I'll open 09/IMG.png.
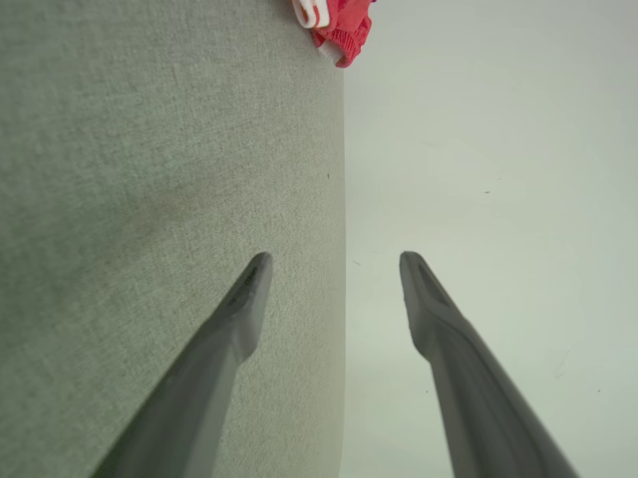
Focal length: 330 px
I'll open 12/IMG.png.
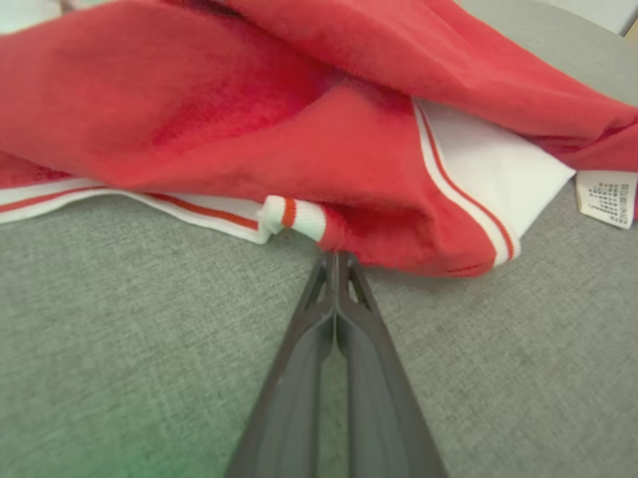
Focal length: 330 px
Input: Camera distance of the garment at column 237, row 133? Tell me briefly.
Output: Roughly 0.098 m.
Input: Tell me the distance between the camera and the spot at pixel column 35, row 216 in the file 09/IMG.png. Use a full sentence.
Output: The spot at pixel column 35, row 216 in the file 09/IMG.png sits about 0.081 m away.
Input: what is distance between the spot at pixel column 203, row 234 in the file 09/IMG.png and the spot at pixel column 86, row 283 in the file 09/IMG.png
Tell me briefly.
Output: approx 0.056 m
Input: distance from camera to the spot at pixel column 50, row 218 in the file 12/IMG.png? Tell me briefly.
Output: Approximately 0.096 m.
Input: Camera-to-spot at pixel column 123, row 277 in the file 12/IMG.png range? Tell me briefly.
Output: I'd say 0.089 m.
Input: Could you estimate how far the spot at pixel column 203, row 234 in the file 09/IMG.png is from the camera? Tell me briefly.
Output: 0.149 m or so.
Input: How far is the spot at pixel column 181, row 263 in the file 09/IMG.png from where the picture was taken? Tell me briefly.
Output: It's 0.138 m away.
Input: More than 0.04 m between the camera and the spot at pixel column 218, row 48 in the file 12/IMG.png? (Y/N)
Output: Y
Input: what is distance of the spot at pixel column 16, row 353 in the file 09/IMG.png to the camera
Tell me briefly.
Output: The depth is 0.082 m.
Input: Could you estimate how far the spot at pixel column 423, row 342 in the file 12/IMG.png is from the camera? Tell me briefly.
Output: Close to 0.093 m.
